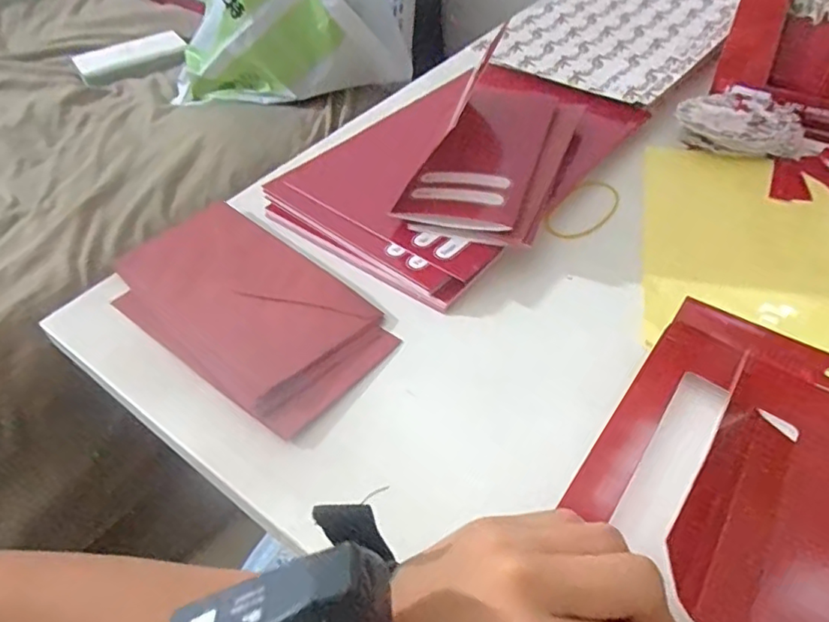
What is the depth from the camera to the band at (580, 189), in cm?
43.2
